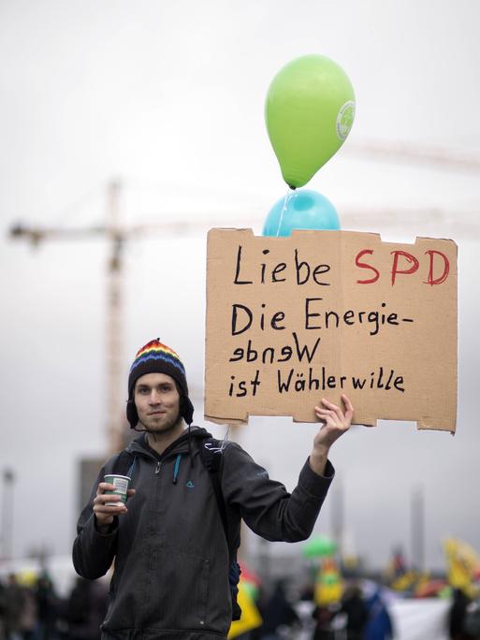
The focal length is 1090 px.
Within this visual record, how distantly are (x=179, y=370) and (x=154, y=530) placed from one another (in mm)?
593

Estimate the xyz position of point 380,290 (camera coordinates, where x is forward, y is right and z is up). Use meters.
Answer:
(4.11, 0.53, 0.11)

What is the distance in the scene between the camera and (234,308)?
4066 mm

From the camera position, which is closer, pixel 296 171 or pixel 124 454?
pixel 124 454

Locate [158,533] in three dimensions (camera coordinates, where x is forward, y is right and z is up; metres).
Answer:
(3.85, -0.29, -0.75)

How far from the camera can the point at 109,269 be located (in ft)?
213

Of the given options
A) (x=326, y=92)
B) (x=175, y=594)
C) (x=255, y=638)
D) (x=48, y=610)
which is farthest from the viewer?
(x=48, y=610)

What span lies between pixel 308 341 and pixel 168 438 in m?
0.63

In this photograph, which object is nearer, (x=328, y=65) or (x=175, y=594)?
(x=175, y=594)

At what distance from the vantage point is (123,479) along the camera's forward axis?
3799 mm

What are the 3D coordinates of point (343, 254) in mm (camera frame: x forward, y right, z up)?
(4105, 390, 244)

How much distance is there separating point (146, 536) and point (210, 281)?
3.15 feet

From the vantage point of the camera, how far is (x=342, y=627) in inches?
612

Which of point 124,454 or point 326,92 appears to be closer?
point 124,454

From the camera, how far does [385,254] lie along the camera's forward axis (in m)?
4.13

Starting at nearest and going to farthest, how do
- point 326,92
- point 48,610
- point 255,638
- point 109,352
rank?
point 326,92 → point 255,638 → point 48,610 → point 109,352

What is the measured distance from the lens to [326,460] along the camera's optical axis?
12.2 ft

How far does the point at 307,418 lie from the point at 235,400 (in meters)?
0.27

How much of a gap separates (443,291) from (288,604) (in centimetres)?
1188

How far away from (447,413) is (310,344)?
0.57 meters

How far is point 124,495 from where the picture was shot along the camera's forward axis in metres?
3.80

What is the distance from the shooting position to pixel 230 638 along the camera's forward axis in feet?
35.0

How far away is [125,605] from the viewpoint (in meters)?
3.83
